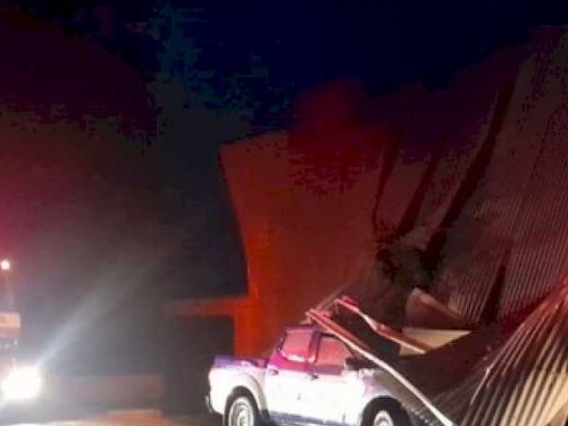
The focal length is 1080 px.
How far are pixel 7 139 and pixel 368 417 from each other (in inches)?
871

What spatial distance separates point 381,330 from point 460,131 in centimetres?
536

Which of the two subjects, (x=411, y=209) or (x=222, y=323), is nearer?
(x=411, y=209)

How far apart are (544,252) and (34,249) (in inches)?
846

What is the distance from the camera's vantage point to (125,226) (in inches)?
1267

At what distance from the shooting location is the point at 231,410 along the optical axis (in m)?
16.3

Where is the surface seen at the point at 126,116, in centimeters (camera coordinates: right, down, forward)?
(-476, -292, 3348)

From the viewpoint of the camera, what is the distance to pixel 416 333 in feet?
48.4

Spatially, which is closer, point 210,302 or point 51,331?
point 210,302

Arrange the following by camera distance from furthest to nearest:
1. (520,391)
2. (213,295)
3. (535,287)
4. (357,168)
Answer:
(213,295) → (357,168) → (535,287) → (520,391)

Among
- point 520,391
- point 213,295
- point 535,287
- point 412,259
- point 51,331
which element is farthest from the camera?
point 51,331

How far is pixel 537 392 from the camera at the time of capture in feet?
33.6

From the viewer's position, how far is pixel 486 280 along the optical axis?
1490cm

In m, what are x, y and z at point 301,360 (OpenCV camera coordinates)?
(0.24, 2.02, 14.69)

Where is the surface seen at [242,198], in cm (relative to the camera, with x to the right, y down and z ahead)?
(-81, -28, 2134)

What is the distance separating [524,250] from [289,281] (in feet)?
21.4

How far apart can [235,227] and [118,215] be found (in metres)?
6.05

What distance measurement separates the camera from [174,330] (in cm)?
2342

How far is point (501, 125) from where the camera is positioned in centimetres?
1705

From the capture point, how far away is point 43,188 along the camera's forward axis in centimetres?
3294

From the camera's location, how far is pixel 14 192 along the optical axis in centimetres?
3269

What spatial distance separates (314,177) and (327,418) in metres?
7.45

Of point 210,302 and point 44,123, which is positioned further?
point 44,123
